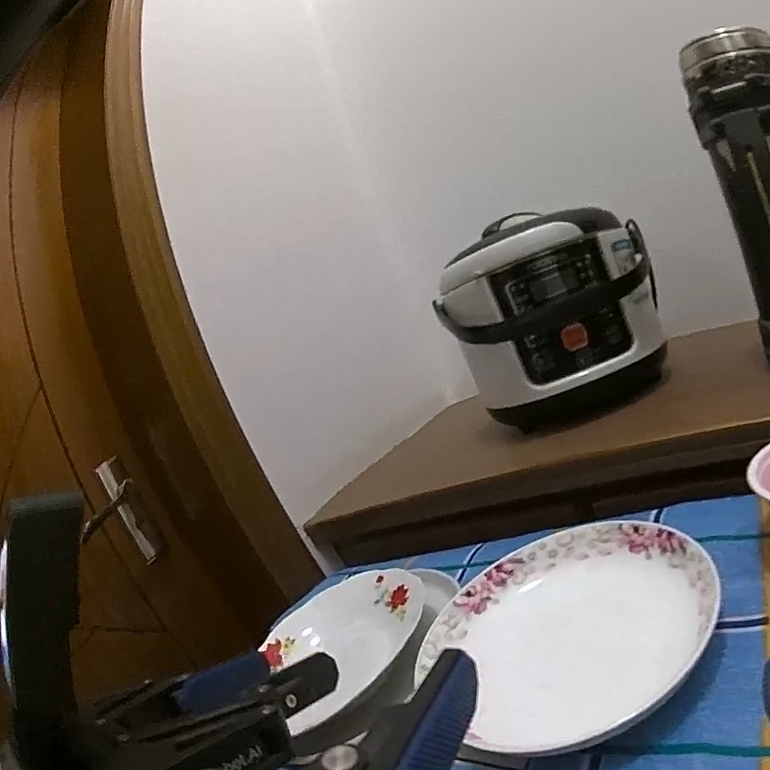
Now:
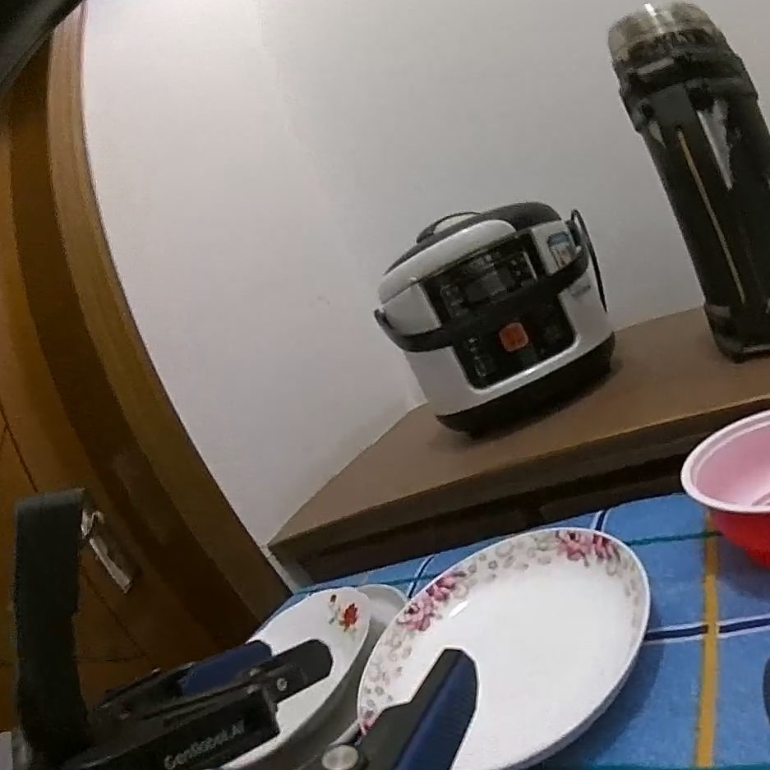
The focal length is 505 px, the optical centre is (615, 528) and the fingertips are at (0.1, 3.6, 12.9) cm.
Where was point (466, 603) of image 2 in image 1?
[524, 589]
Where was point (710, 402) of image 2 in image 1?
[762, 412]
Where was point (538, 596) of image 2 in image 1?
[600, 585]
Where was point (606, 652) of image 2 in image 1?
[671, 639]
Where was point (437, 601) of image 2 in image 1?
[495, 586]
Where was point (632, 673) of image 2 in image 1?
[700, 659]
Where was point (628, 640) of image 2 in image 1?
[694, 628]
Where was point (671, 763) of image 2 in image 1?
[740, 742]
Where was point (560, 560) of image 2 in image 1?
[621, 552]
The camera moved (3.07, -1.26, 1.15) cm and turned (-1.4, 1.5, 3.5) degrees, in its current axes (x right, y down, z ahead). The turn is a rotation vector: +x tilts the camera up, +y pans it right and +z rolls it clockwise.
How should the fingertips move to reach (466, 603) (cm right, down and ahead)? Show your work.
Match in image 1: (524, 589)
Lens distortion: too large to triangulate
Depth by eye ≈ 31.6 cm
Right of the camera ≈ -9.7 cm
Down from the camera ≈ 4.9 cm
Offset = (right, down, depth) - fingertips = (-9.7, 4.9, 31.6) - (0.1, 3.6, 12.9) = (-9.8, 1.3, 18.7) cm
Between the fingers? no
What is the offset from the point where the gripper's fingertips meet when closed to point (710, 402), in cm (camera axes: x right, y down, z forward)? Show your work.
Match in image 1: (762, 412)
Lens distortion: too large to triangulate
Depth by eye ≈ 35.1 cm
Right of the camera ≈ 6.8 cm
Down from the camera ≈ -9.1 cm
Offset = (right, down, depth) - fingertips = (6.8, -9.1, 35.1) - (0.1, 3.6, 12.9) = (6.7, -12.7, 22.2) cm
Between the fingers? no
